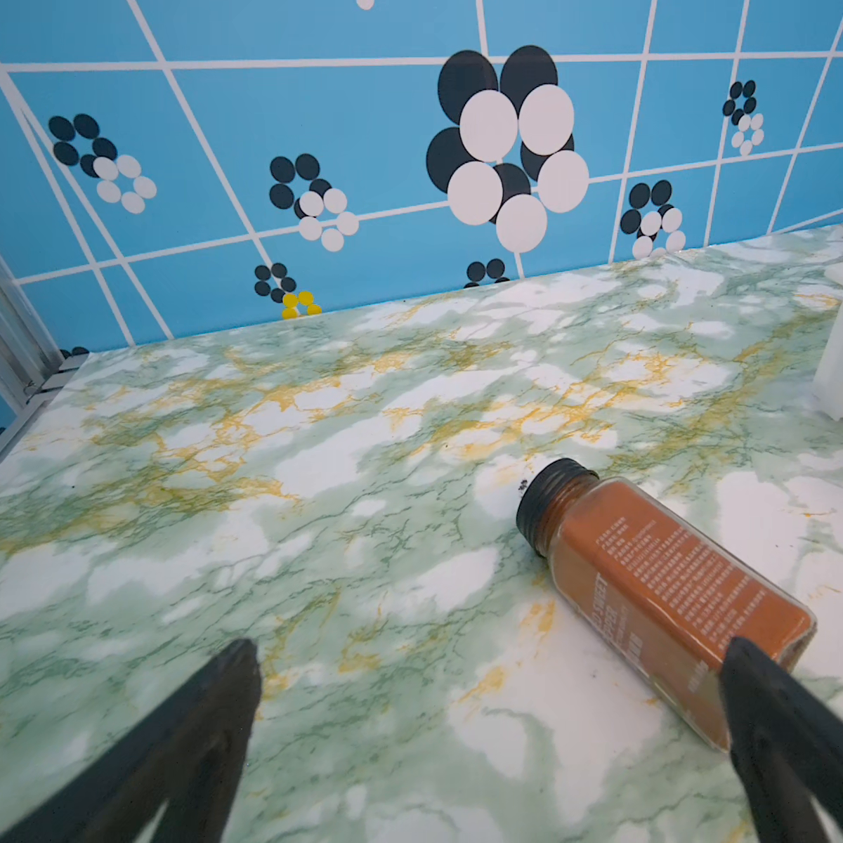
[request] What's the left-right separation from the fingertips to the spice bottle in mm?
[reply] right by 64
[request] The spice bottle is how far from the camera in mm? Digits only.
[reply] 163
